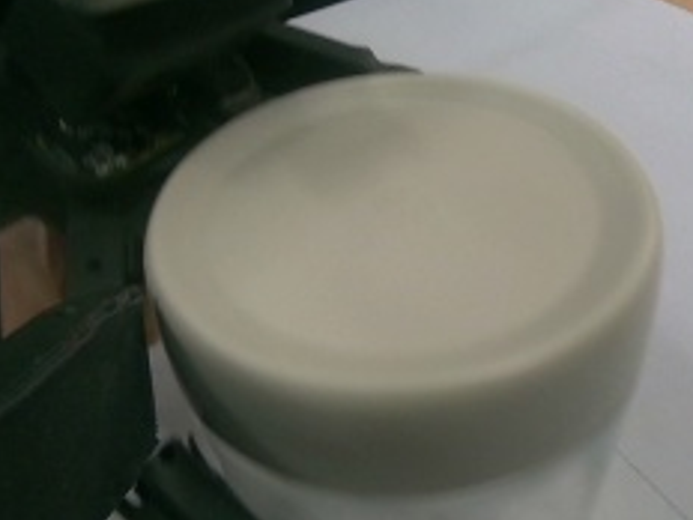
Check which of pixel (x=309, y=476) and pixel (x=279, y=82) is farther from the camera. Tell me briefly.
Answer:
It's pixel (x=279, y=82).
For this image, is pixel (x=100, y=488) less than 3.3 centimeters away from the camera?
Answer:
no
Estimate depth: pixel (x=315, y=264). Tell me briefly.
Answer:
Estimated at 9.3 centimeters.
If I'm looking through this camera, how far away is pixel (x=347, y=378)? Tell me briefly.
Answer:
It's 7.9 centimeters away.
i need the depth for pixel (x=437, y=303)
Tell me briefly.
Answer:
The camera is 8.6 centimeters from pixel (x=437, y=303).
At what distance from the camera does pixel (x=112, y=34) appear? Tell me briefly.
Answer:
Its depth is about 10.4 centimeters.
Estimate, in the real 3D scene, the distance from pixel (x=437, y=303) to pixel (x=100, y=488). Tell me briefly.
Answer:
Just about 4.6 centimeters.
